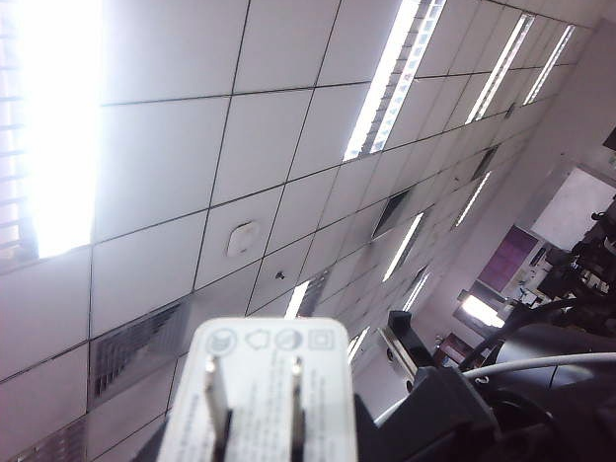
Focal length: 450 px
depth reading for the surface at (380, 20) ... 2.42 meters
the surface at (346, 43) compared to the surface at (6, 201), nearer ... the surface at (6, 201)
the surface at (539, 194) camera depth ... 7.05 meters
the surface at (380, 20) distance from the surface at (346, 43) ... 0.28 meters
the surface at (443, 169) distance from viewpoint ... 4.85 meters
